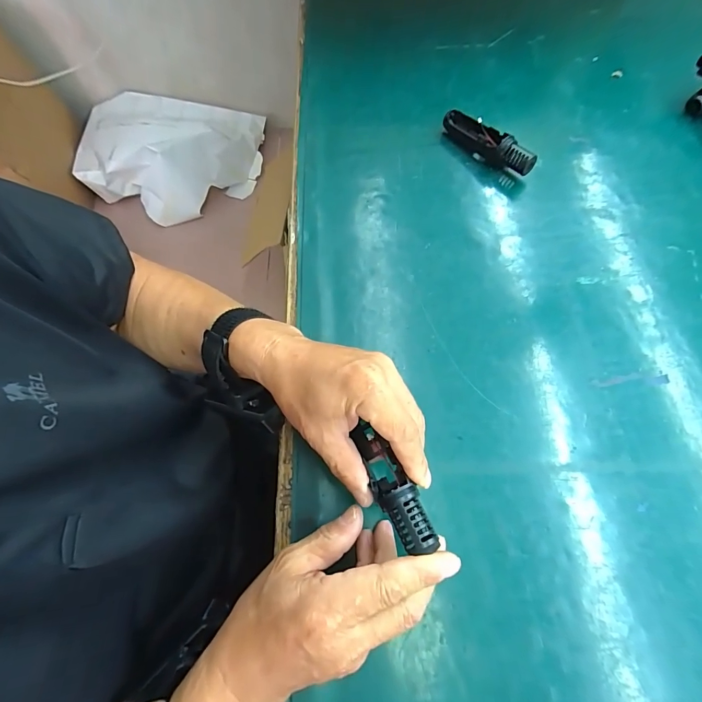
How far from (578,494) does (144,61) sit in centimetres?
183.5

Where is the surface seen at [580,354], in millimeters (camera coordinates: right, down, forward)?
(214, 3, 353)

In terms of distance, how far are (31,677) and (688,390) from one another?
495 millimetres

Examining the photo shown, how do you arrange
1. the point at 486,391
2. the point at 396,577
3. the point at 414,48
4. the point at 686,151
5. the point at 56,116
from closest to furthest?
the point at 396,577 < the point at 486,391 < the point at 686,151 < the point at 414,48 < the point at 56,116

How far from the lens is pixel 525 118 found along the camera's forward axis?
474 millimetres

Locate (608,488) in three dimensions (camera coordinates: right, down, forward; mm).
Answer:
(210, 112, 307)

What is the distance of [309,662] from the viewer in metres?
0.215

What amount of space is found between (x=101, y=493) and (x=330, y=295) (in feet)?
0.843

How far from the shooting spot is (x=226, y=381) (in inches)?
12.06

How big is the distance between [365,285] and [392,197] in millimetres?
124

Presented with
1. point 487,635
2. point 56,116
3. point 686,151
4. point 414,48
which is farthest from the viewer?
point 56,116

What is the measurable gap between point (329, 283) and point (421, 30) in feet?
1.487

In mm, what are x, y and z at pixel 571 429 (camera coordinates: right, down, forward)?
(192, 68, 329)

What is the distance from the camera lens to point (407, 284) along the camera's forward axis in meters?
0.396

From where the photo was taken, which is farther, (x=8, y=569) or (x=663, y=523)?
(x=663, y=523)

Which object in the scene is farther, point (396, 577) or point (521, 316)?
point (521, 316)

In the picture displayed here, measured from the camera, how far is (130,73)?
139.2 centimetres

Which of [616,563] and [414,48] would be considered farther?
[414,48]

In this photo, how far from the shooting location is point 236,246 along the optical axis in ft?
5.008

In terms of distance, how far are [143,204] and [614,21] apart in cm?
144.5

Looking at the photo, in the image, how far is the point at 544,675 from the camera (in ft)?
0.868

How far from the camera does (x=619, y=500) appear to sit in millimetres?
303

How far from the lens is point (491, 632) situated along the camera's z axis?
0.903ft
